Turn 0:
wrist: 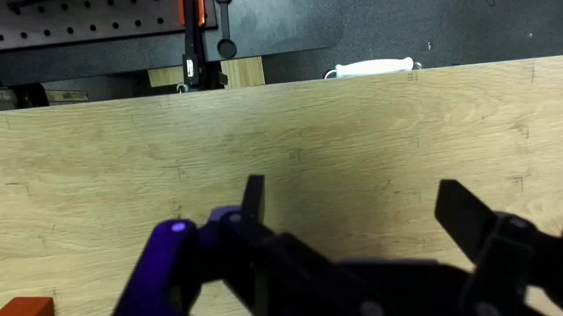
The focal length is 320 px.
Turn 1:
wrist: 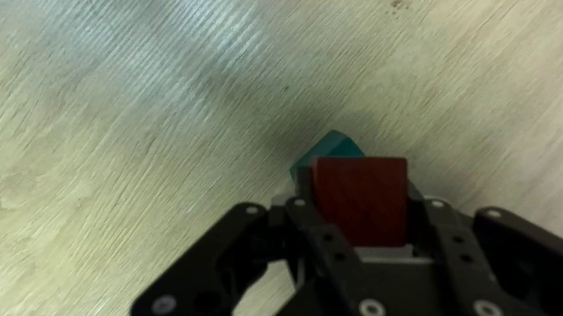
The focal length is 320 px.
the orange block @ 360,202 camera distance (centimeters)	14
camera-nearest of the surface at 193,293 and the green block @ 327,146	surface at 193,293
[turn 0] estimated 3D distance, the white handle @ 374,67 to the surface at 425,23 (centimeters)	104
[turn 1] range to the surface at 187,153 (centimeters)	26
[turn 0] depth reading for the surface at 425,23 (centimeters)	121
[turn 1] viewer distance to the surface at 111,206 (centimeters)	26
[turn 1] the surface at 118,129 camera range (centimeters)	25
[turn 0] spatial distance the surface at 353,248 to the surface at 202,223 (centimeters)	18
